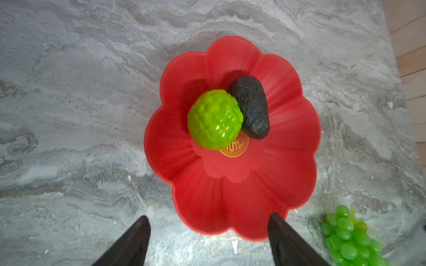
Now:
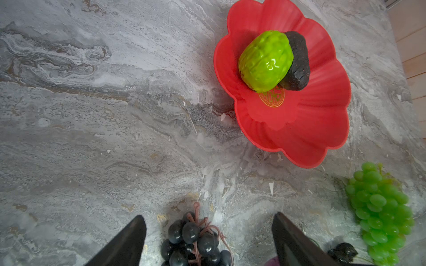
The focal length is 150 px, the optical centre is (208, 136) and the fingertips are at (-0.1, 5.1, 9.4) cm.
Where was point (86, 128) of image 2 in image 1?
[18, 233]
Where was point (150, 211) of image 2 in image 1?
out of view
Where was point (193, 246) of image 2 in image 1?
out of view
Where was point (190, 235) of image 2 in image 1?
out of view
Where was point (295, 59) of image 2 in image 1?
[249, 113]
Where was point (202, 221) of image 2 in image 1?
out of view
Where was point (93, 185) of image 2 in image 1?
out of view
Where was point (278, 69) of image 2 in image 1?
[224, 137]
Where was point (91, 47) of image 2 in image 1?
[12, 139]
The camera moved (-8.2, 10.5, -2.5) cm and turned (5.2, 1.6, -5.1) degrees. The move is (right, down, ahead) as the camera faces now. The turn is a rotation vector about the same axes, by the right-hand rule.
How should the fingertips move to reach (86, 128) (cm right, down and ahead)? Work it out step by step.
Same point in image 1: (18, 233)
Lens distortion: small
With the camera's turn undone = (18, 233) rotated by (-5.2, -1.6, 5.1) degrees = (-15, 238)
Disparity in y = 238 - 128 = 110 px
Pixels from centre = 238 - 136 = 102 px
Depth = (focal length · move down - pixels from centre · move ahead) / disparity = (150 · 10.5 - 102 · (-2.5)) / 110 = (1575 - (-255)) / 110 = 1830 / 110 = 16.6 cm
Right of the camera = (x - centre x) · depth / focal length = (86 - 208) · 16.6 / 150 = -13.5 cm
Down from the camera = (y - centre y) · depth / focal length = (128 - 136) · 16.6 / 150 = -0.9 cm
From the fingertips = (right, down, depth) - fingertips = (-13.5, -0.9, 16.6) - (-0.1, 5.1, 9.4) = (-13.4, -6.0, 7.2) cm
Between the fingers? no
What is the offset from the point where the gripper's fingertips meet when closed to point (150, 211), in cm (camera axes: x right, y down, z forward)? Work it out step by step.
Same point in image 1: out of view, so can't triangulate
Estimated depth ≈ 18.3 cm
Right of the camera ≈ -7.1 cm
Down from the camera ≈ 8.5 cm
From the fingertips = (right, down, depth) - fingertips = (-7.1, 8.5, 18.3) - (-0.1, 5.1, 9.4) = (-7.0, 3.4, 8.9) cm
Between the fingers? no
